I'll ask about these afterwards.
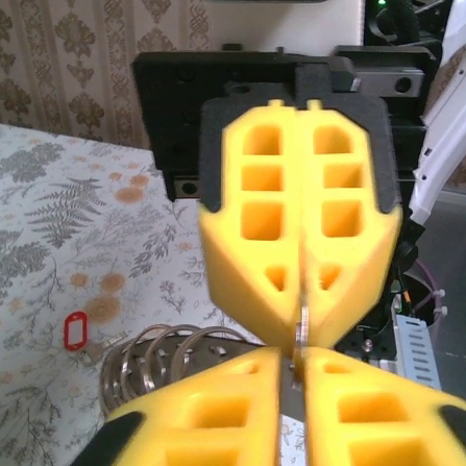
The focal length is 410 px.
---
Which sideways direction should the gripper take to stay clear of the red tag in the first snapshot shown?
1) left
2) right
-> 2
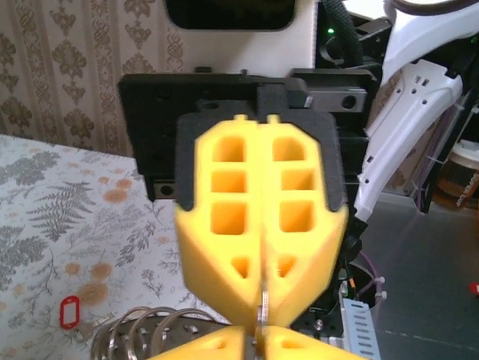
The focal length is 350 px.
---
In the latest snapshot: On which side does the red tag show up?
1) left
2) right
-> 1
